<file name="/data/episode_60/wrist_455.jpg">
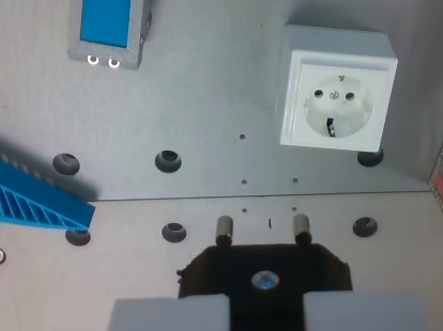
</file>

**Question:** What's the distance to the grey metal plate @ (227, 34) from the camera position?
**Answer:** ~15.8 in.

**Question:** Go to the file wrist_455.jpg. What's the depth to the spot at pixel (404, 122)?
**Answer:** ~16.9 in.

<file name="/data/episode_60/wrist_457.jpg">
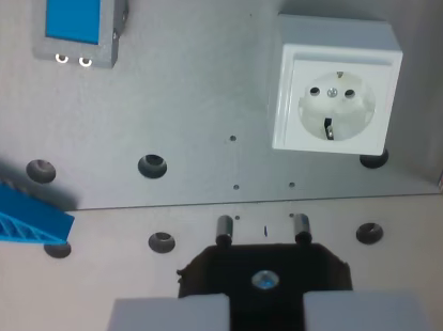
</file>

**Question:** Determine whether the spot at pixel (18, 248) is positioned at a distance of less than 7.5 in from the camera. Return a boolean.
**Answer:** False

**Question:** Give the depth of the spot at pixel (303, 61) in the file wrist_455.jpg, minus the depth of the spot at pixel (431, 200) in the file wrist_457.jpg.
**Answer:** -2.3 in.

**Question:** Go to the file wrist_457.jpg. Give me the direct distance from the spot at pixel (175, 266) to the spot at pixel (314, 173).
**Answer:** ~4.6 in.

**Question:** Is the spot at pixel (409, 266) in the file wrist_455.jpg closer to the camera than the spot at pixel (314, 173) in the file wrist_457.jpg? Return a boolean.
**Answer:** False

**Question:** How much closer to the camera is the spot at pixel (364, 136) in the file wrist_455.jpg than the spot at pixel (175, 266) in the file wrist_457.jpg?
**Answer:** 2.7 in.

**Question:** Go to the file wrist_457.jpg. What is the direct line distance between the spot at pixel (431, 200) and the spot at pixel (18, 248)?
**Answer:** ~10.8 in.

